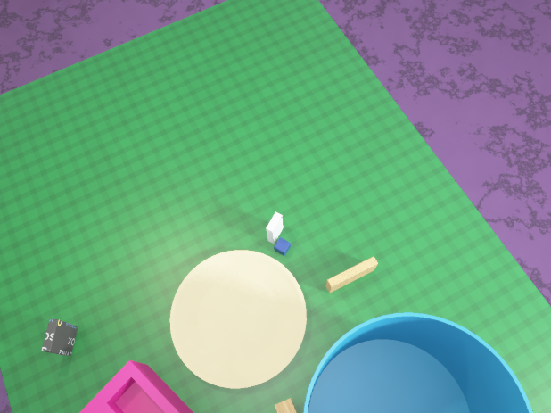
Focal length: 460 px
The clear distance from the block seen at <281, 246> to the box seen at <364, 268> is 7.7 cm.
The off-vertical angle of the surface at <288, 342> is 68°.
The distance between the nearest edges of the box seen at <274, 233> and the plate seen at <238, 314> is 2.5 cm.
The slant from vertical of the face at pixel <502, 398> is 1°.
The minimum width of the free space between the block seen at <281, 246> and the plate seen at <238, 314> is 1.5 cm.
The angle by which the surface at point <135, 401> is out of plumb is 90°.
